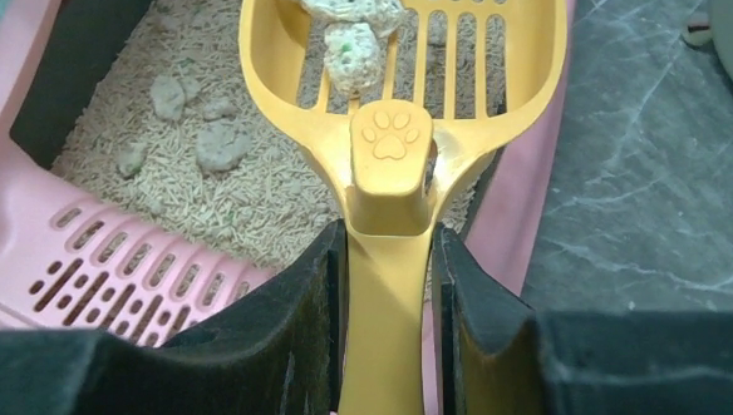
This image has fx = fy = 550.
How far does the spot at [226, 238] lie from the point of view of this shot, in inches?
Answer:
It's about 12.3 in away.
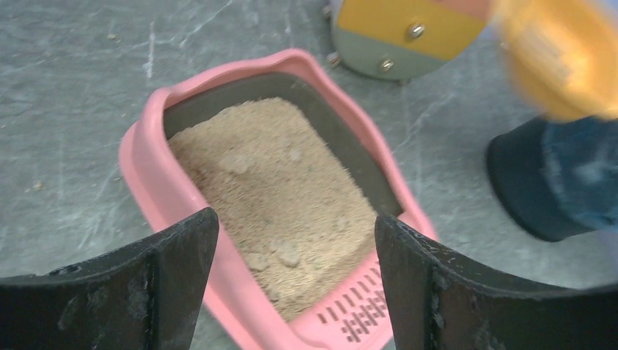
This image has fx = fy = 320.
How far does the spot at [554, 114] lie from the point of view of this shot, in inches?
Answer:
It's about 7.9 in away.
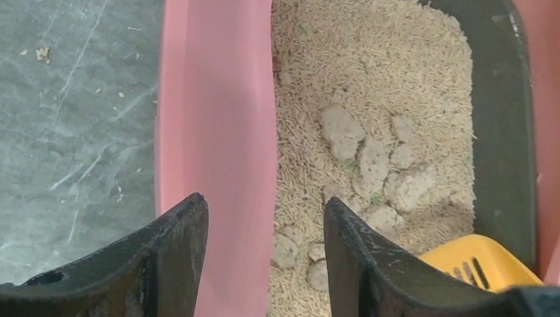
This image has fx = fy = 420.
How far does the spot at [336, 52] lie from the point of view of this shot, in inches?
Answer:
It's about 12.2 in away.
